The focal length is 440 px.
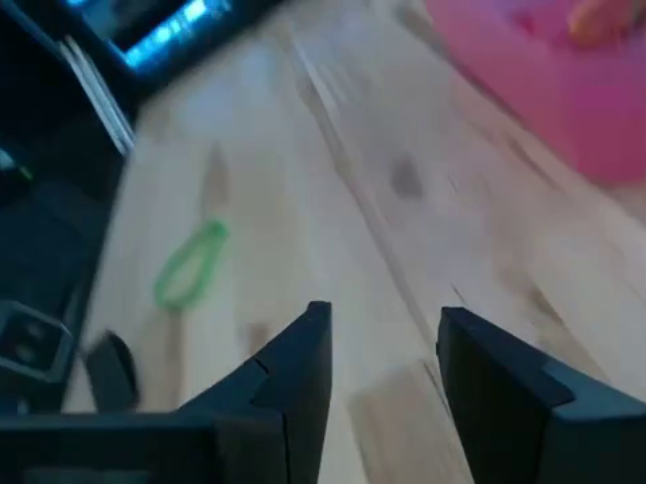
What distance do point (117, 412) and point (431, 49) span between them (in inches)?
12.12

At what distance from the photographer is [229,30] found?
60.3 centimetres

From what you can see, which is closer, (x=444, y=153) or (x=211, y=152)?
(x=444, y=153)

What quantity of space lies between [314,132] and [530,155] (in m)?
0.168

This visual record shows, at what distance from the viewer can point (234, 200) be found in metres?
0.327

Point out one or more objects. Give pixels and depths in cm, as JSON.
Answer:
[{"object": "small black block", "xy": [112, 366], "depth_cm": 25.0}]

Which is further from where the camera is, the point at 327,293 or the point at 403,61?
the point at 403,61

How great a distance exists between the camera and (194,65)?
621 millimetres

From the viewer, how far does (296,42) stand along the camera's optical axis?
47.4 centimetres

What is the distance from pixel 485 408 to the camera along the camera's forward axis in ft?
0.247

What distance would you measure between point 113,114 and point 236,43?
0.600 ft

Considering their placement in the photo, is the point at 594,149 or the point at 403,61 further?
the point at 403,61

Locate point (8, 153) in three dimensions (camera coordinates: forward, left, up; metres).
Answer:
(0.672, 0.466, 0.131)

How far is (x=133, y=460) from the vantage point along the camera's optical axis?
3.7 centimetres

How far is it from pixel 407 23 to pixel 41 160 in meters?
0.585

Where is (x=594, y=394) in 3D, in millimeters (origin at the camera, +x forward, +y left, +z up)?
(59, -38, -22)

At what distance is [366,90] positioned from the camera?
32.7 centimetres

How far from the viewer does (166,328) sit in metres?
0.273
